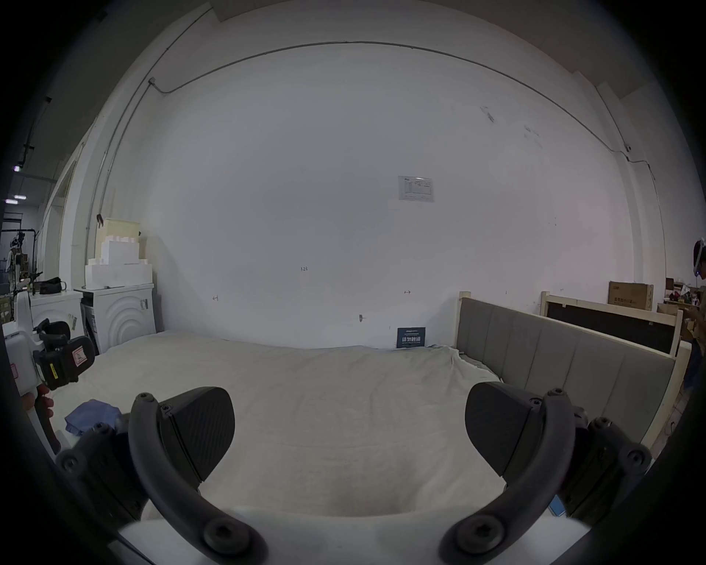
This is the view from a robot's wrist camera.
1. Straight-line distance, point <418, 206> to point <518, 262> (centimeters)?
Roughly 85.6 centimeters.
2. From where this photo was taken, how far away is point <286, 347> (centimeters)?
Looks like 123.0 centimeters.
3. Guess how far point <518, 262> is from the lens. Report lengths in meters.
About 1.201 meters from the camera.
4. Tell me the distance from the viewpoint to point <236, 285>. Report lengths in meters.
1.219 meters from the camera.
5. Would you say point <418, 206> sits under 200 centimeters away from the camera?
yes
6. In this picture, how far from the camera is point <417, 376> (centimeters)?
About 80.1 centimeters from the camera.
